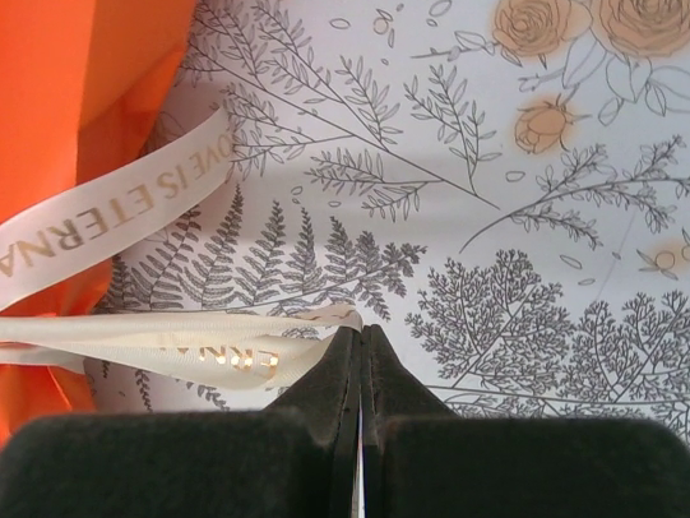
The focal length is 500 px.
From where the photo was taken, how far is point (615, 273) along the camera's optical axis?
183mm

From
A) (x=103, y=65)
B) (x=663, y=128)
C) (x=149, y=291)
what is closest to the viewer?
(x=103, y=65)

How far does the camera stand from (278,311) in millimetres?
215

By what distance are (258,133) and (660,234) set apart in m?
0.162

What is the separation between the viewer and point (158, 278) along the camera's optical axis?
228 mm

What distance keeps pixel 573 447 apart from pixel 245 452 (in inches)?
0.85

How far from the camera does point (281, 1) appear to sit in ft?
0.676

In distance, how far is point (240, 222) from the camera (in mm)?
217

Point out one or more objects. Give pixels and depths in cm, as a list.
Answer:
- orange paper [63, 93]: 15.3 cm

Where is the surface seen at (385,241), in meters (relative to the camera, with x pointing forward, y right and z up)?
(0.203, 0.017, 0.007)

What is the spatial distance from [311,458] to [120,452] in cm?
1.5

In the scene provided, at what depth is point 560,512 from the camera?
29mm

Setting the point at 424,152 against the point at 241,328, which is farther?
the point at 424,152

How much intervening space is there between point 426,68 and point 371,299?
0.093 meters

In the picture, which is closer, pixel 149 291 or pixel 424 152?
pixel 424 152

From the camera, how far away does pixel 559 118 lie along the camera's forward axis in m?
0.184

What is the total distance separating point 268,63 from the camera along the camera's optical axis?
8.23 inches

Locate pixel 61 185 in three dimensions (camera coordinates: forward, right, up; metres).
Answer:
(0.161, -0.089, 0.023)
